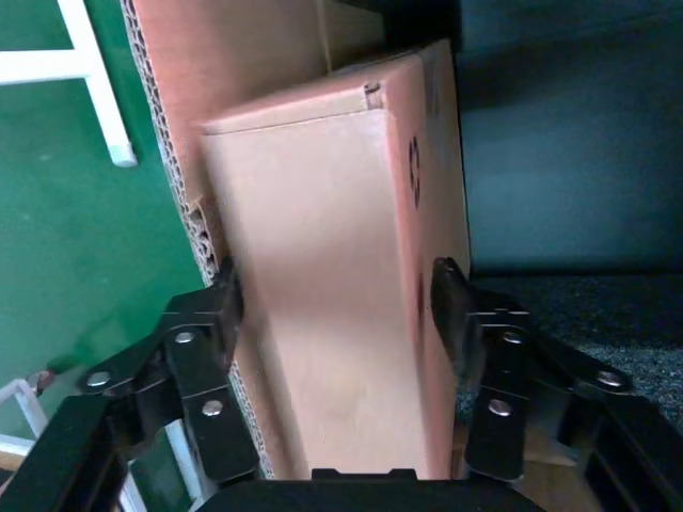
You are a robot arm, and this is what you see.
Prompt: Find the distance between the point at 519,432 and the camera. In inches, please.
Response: 4 in

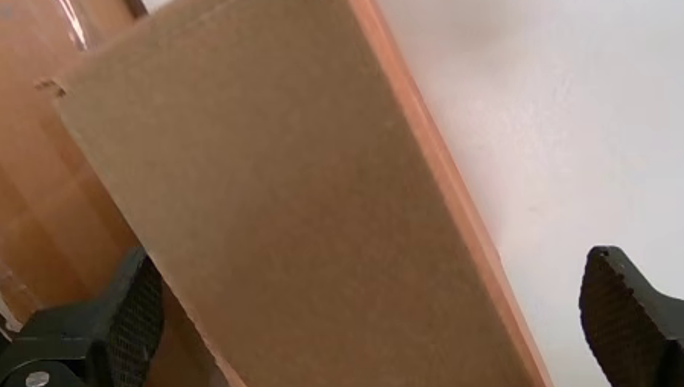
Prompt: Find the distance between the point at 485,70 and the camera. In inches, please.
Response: 14 in

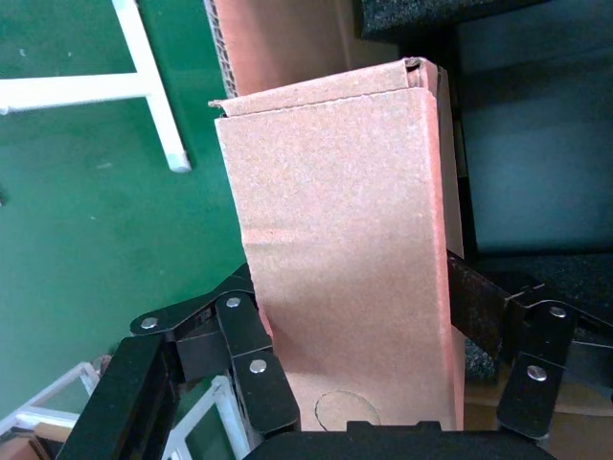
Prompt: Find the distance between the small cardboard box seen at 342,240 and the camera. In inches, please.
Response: 5 in

